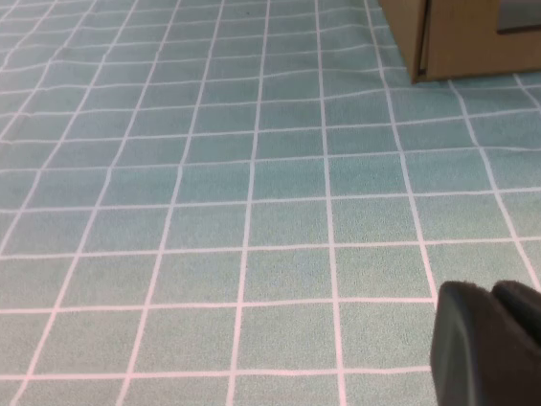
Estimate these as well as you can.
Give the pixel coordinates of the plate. No plate in view
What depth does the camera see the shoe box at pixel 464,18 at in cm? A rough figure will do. 38
